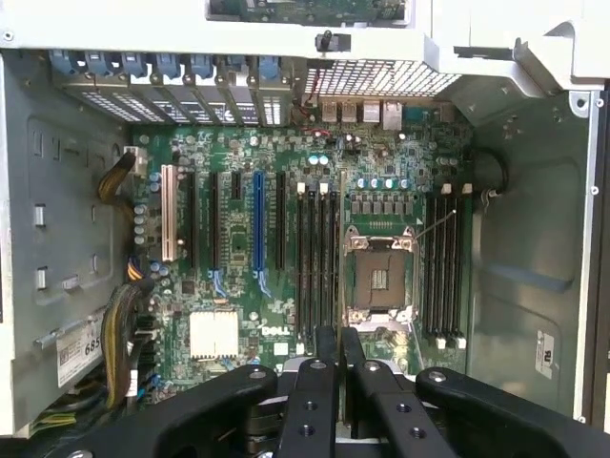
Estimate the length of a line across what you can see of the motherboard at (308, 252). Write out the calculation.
Physical size: about 31.5 cm
Edges: (133, 263), (469, 242)
Apparent size = sqrt((469 - 133)^2 + (263 - 242)^2) = 337 px
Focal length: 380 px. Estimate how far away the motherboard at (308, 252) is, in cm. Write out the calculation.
Distance from the camera = focal length * physical size / apparent size = 380 * 31.5 / 337 = 35.5 cm
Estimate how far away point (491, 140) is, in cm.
33.1
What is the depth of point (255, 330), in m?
0.360
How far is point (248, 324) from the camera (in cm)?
35.9
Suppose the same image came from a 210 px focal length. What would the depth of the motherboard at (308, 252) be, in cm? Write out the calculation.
Distance from the camera = focal length * physical size / apparent size = 210 * 31.5 / 337 = 19.6 cm
